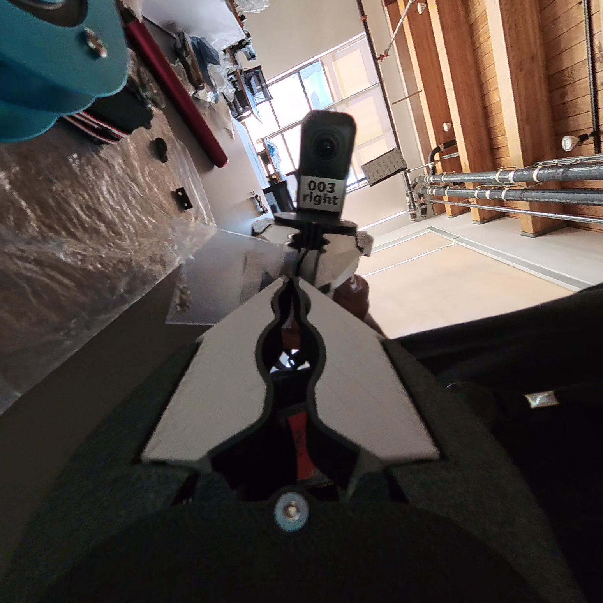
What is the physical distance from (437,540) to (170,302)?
202 millimetres

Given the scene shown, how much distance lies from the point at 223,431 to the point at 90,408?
9.7cm

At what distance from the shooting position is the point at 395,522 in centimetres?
5.0

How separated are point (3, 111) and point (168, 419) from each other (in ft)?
0.291

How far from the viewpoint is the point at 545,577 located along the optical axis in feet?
0.156

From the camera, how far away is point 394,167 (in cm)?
259.1

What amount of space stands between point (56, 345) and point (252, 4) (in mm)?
653

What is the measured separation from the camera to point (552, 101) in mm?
3004

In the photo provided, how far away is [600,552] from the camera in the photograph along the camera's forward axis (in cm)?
17.0

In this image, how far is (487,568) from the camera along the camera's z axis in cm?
4.5

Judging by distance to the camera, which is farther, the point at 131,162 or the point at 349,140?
the point at 349,140

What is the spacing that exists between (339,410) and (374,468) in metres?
0.014

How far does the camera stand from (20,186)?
0.444ft

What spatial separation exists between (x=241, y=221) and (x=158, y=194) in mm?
205

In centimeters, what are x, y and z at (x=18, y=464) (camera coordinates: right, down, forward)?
(-9.3, 5.3, 10.0)

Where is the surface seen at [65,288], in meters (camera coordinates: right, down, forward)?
(-0.106, -0.006, 0.139)

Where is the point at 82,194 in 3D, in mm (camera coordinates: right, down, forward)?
(-120, -58, 170)

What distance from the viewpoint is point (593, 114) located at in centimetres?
256.3

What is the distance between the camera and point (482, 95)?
13.207 ft
